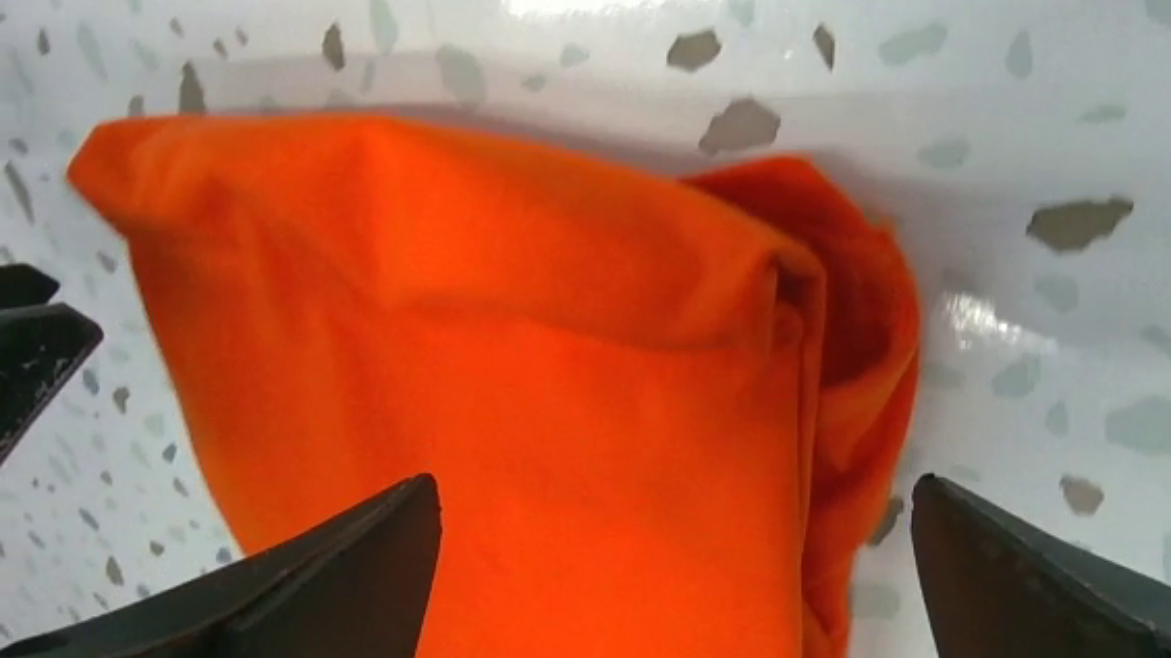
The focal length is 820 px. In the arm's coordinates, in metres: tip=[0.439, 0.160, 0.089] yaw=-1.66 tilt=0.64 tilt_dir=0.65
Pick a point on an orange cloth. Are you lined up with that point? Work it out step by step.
Orange cloth: at (648, 376)
Going straight down, the gripper lands at: (748, 417)
Offset right in the image ~ -0.025 m
Offset up in the image ~ 0.004 m
Image right, in the arm's axes = (cos(yaw), sin(yaw)) = (cos(-1.66), sin(-1.66)) = (-0.089, -0.996)
Image up, in the arm's axes = (-sin(yaw), cos(yaw)) = (0.996, -0.089)
Move = offset right * image right + offset up * image up = -0.025 * (-0.089, -0.996) + 0.004 * (0.996, -0.089) = (0.006, 0.025) m
Goal = tip + move = (0.439, 0.160) + (0.006, 0.025) = (0.445, 0.185) m
Length of the move = sqrt(0.006**2 + 0.025**2) = 0.026 m
Lined up (within 0.02 m)? 0.026 >= 0.02, so no
